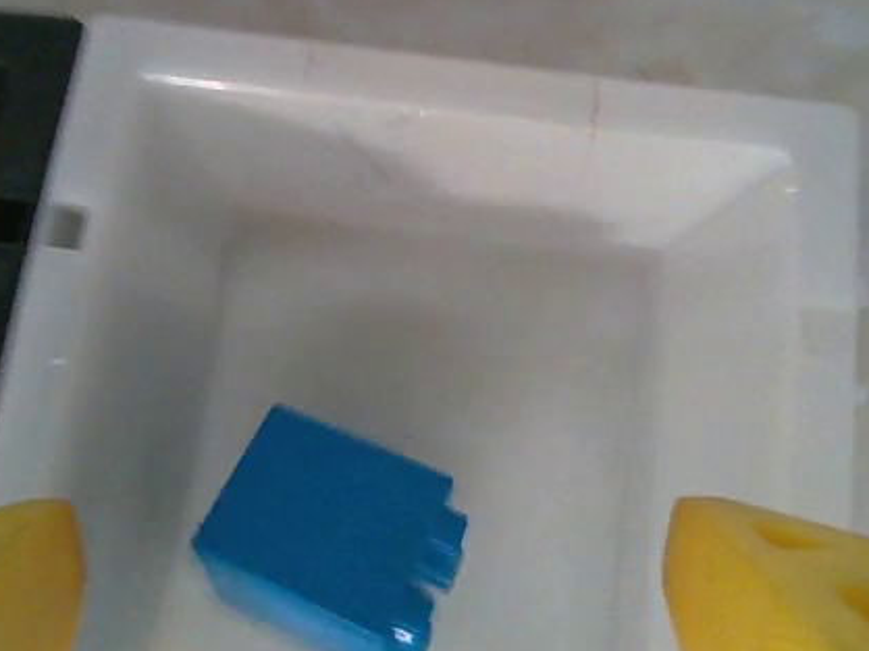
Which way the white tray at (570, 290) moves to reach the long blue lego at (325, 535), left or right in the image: left.
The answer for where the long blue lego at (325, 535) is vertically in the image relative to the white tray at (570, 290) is down.
